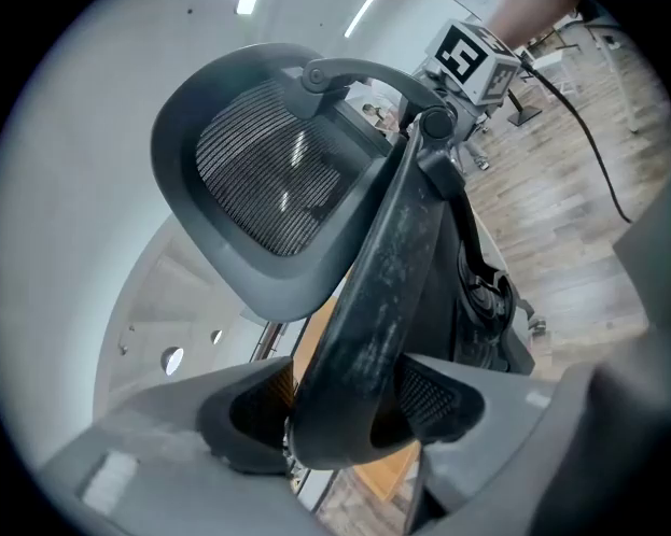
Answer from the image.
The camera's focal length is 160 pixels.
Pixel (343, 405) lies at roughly 8.3 centimeters from the camera.
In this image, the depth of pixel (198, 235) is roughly 13.9 centimeters.
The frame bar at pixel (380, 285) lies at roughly 10.1 centimeters from the camera.
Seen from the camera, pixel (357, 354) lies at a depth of 9.2 centimeters.
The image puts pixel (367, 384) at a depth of 9.0 centimeters.
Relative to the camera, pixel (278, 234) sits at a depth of 15.0 centimeters.
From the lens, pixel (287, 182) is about 15.7 centimeters away.
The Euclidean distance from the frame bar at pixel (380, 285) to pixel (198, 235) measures 18.0 centimeters.
